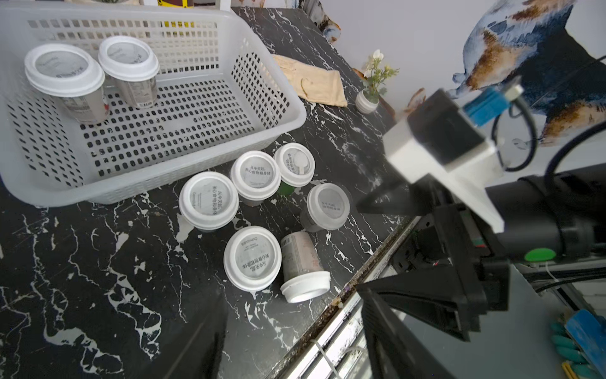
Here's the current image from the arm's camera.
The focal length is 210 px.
<question>Is the white basket near [228, 104] left or right of the gripper, and by how much?
(a) right by 138 millimetres (b) left by 138 millimetres</question>
<answer>b</answer>
<question>Horizontal and vertical move so the jaws point at the cup lid near [64, 73]?
(a) left by 290 millimetres, then down by 86 millimetres (b) right by 290 millimetres, then up by 86 millimetres (c) left by 290 millimetres, then up by 86 millimetres (d) right by 290 millimetres, then down by 86 millimetres</question>
<answer>c</answer>
<question>How much distance separates the camera from the cup lid near [64, 73]?
(a) 264 millimetres (b) 136 millimetres (c) 70 millimetres</question>
<answer>a</answer>
